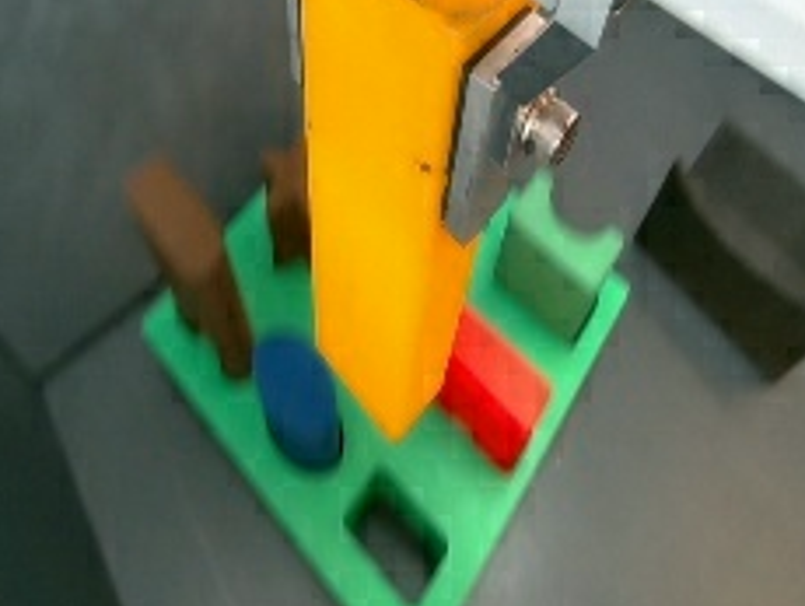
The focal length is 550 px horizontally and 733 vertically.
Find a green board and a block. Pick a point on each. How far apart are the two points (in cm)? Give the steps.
Green board: pixel (439, 474), depth: about 31.3 cm
Block: pixel (554, 271), depth: about 31.8 cm
Gap across the image: about 11.0 cm
Depth gap = 31.8 - 31.3 = 0.5 cm
Straight-line distance = sqrt(gap across the image^2 + depth gap^2) = sqrt(11.0^2 + 0.5^2) = 11.0 cm
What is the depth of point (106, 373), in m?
0.397
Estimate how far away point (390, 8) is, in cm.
12.1
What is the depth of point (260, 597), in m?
0.333
